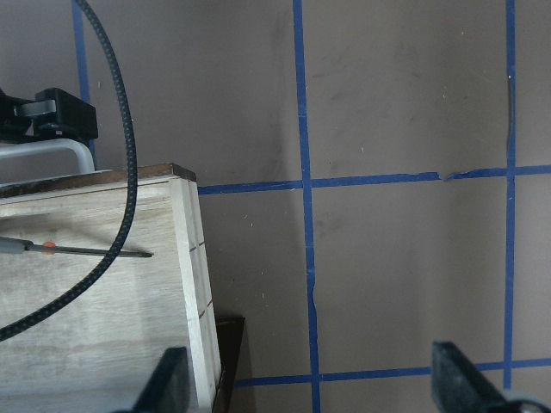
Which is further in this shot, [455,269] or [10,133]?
[455,269]

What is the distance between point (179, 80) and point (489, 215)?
390 mm

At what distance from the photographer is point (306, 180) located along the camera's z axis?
0.461 m

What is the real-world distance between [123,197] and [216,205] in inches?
5.29

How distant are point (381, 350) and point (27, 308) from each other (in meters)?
0.386

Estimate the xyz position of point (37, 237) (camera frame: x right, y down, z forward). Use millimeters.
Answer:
(-212, 26, 354)

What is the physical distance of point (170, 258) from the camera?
35.5cm

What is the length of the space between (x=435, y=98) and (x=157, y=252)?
34.3cm

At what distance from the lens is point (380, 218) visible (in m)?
0.469

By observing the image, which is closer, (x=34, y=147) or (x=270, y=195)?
(x=34, y=147)

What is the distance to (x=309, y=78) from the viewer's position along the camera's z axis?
447mm

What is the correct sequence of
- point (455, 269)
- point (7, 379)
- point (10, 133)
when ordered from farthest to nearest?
point (455, 269), point (7, 379), point (10, 133)

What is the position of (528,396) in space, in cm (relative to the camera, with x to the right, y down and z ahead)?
(31.8, 23.8, 50.1)

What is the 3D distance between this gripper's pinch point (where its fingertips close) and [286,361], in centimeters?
35.4

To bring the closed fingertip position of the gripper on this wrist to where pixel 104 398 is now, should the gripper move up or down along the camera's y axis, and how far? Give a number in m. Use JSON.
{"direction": "down", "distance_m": 0.112}

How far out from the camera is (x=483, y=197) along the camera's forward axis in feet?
1.535

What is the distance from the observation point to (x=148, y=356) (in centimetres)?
35.4

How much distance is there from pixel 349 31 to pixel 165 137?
0.236 meters

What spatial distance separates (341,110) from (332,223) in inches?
5.10

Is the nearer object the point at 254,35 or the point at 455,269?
the point at 254,35

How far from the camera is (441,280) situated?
0.480 metres

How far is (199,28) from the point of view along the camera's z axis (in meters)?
0.438

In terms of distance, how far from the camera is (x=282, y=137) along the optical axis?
45.5 cm

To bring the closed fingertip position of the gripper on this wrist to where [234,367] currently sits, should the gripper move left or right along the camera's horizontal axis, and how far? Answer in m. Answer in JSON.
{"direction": "left", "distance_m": 0.051}

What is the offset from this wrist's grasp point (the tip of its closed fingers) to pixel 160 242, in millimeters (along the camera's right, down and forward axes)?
(-115, -28, 194)

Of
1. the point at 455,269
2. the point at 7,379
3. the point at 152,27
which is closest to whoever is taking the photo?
the point at 7,379

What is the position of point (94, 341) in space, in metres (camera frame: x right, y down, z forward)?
(-0.162, 0.118, 0.353)
